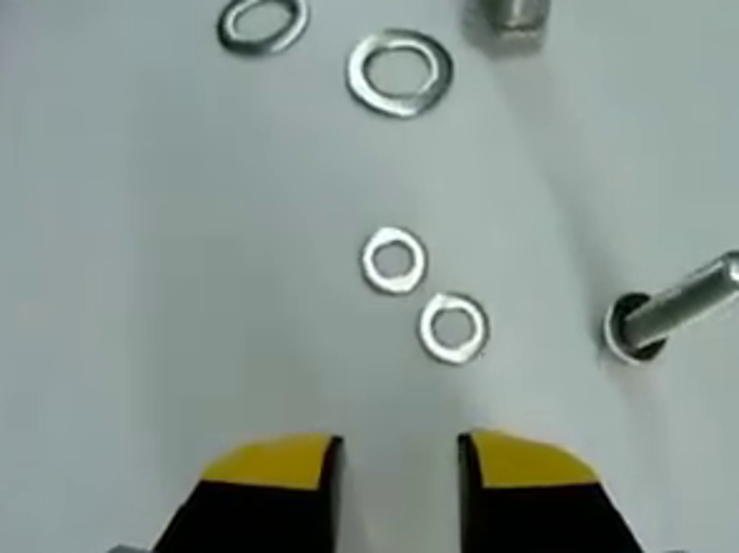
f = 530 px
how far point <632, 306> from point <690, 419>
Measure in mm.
40 millimeters

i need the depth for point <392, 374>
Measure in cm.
14.1 centimeters

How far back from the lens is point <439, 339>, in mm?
143 millimeters

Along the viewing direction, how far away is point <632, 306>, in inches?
5.2 inches

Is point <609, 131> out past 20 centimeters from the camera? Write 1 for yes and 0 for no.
0

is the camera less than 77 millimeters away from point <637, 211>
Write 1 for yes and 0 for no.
0

